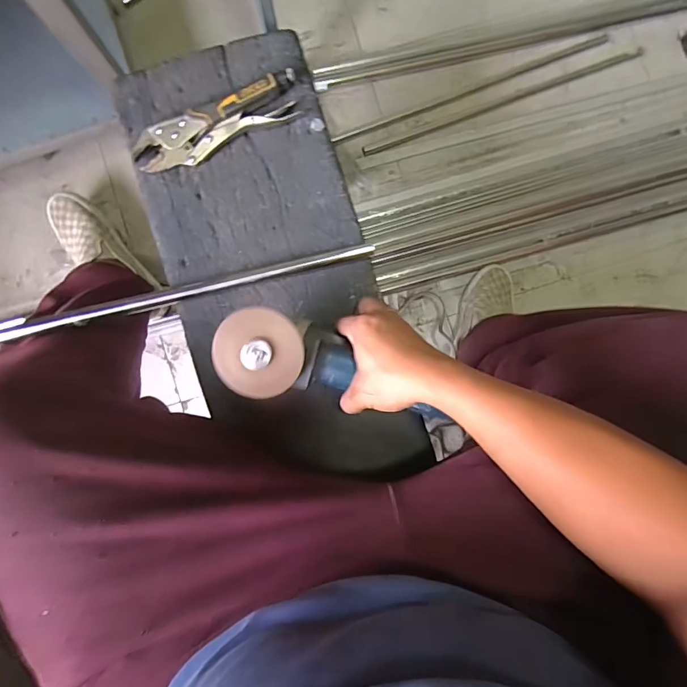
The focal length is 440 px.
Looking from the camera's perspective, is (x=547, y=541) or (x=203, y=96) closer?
(x=547, y=541)

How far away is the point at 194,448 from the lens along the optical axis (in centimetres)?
49.0

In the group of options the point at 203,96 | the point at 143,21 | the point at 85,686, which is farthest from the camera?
the point at 143,21

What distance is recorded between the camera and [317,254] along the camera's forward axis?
0.55 meters

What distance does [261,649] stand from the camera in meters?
0.29

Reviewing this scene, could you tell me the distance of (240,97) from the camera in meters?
0.52

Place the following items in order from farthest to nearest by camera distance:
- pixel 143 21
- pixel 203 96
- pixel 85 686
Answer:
1. pixel 143 21
2. pixel 203 96
3. pixel 85 686

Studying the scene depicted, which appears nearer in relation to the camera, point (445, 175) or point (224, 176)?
point (224, 176)

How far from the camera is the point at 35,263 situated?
0.92 metres

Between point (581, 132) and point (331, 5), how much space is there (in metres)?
0.61

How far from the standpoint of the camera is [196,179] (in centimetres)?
54.3

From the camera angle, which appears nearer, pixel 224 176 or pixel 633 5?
pixel 224 176

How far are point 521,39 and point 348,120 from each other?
17.30 inches

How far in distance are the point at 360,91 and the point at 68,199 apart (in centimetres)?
62.5

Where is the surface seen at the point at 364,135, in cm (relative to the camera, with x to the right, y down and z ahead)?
(4.4, -44.6, 94.2)

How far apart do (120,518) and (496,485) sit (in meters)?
0.33

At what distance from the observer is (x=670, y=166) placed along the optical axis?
97.0 cm

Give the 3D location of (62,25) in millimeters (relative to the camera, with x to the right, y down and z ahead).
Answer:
(-360, -407, 563)

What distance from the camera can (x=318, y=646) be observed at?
275 millimetres

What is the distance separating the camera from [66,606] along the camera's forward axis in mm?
364

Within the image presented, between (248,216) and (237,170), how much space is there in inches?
2.29

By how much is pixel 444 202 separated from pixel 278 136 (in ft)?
1.60

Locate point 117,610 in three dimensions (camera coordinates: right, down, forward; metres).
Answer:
(-0.183, 0.216, 0.356)
